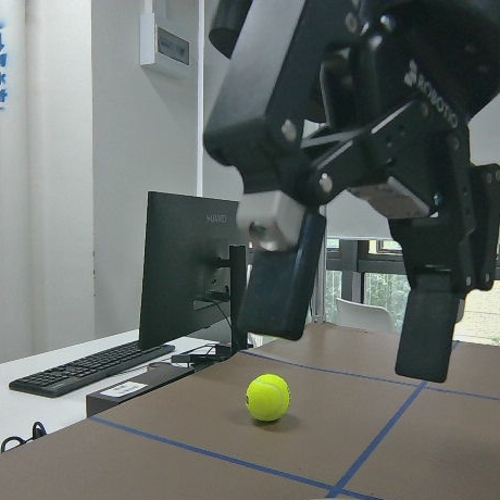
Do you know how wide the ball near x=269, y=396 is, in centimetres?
6.4
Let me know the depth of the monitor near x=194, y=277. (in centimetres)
114.0
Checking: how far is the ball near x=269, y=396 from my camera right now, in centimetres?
72.5
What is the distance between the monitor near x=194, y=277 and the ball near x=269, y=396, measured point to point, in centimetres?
48.5
